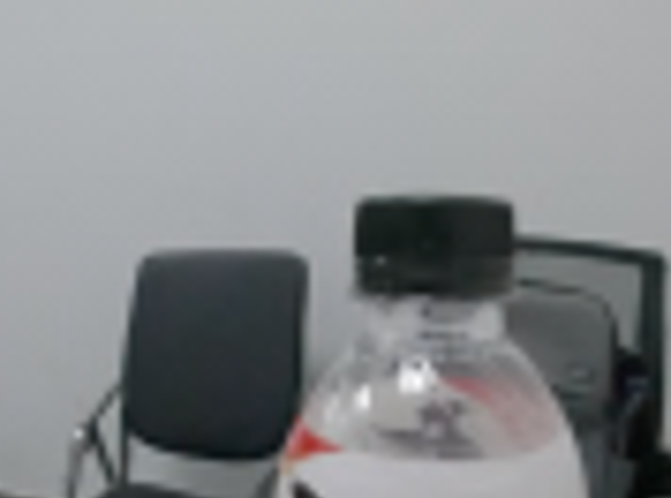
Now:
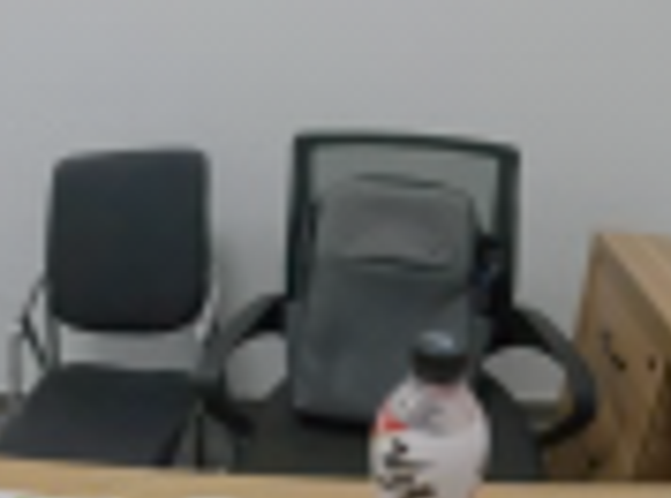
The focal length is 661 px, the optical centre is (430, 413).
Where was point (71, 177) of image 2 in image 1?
[155, 277]
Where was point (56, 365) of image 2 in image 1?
[122, 483]
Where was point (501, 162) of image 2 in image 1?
[644, 270]
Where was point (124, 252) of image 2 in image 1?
[206, 364]
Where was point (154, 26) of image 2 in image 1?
[258, 120]
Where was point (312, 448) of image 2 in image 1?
out of view
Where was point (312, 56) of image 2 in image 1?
[431, 160]
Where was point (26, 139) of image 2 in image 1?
[120, 236]
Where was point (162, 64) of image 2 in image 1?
[266, 163]
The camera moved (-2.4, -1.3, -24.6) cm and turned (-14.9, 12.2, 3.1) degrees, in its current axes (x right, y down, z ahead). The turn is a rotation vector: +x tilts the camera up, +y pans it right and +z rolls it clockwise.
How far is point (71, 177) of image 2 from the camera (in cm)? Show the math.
In image 1: (155, 277)
Lens distortion: too large to triangulate
Depth by eye: about 118.9 cm
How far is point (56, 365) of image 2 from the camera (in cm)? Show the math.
In image 1: (122, 483)
Lens distortion: too large to triangulate
Depth by eye: about 131.5 cm
